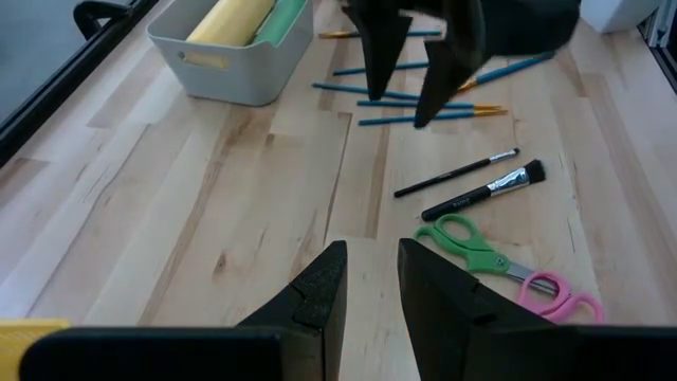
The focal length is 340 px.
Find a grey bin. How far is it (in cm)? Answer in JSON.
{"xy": [248, 84], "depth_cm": 37.3}
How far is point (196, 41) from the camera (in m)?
0.346
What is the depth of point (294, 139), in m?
0.373
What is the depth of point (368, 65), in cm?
29.0
